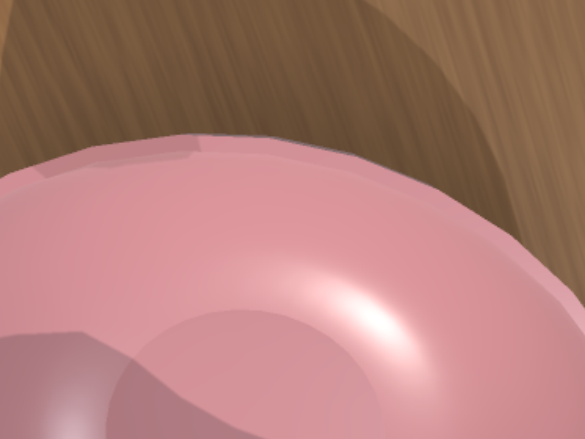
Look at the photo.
1. Camera distance of the bowl near column 214, row 380, in cm? No need to be exact. Just the number.
26
2. distance camera the spot at pixel column 504, row 242
(Unit: cm) No need to be exact. Just the number.
18
3. Tell me if the spot at pixel column 237, row 174 is farther away than the spot at pixel column 350, row 380. (Y/N)
N
4. From this vantage point, how far off is the spot at pixel column 450, row 425, in cm? No need to be exact. Just the number.
25
5. Depth to the spot at pixel column 66, row 377, please. (Unit: cm) No need to be exact. Just the number.
26
6. What is the Euclidean distance between the spot at pixel column 140, row 60 and the bowl near column 214, row 380, in cm? No need to be exact. Just the number.
8
